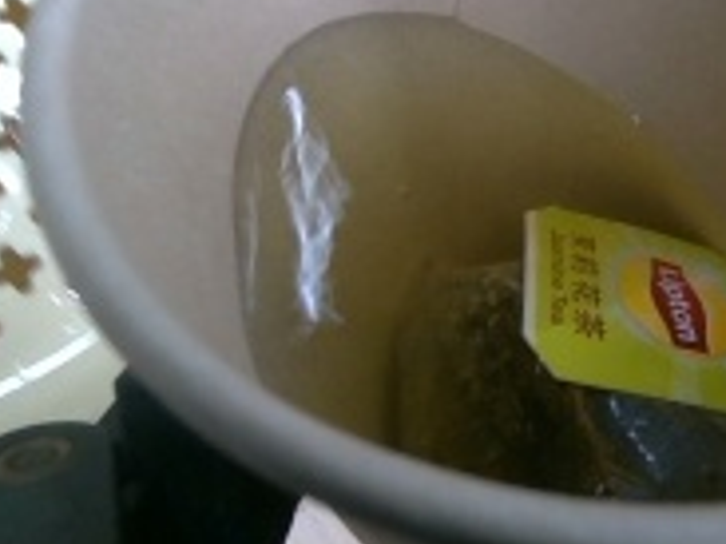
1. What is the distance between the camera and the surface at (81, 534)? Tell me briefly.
6.2 cm from the camera.
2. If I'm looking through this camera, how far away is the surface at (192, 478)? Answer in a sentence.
I'd say 7.2 cm.
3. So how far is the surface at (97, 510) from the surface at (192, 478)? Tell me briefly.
Best guess: 0.9 cm.
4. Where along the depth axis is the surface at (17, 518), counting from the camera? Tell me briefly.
Looks like 6.4 cm.
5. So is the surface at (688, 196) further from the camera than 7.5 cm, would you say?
Yep.
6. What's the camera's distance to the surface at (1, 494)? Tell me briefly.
6.7 cm.
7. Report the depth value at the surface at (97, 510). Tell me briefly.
Close to 6.4 cm.
